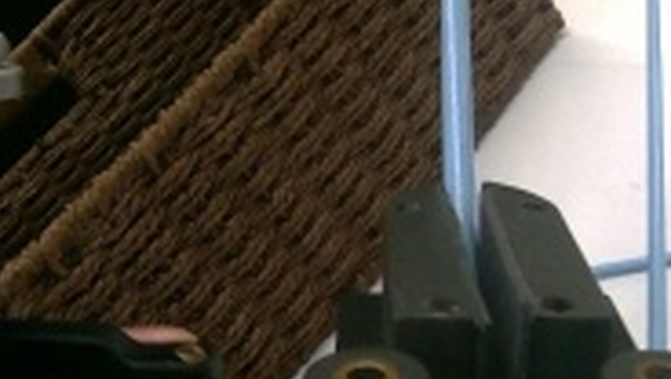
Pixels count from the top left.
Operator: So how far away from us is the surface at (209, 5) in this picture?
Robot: 55.8 cm
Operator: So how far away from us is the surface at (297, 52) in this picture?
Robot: 30.9 cm
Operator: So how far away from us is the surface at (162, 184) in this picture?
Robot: 28.4 cm
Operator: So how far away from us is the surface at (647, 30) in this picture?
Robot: 36.4 cm
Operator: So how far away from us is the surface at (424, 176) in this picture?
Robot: 35.7 cm
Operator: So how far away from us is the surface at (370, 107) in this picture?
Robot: 33.4 cm
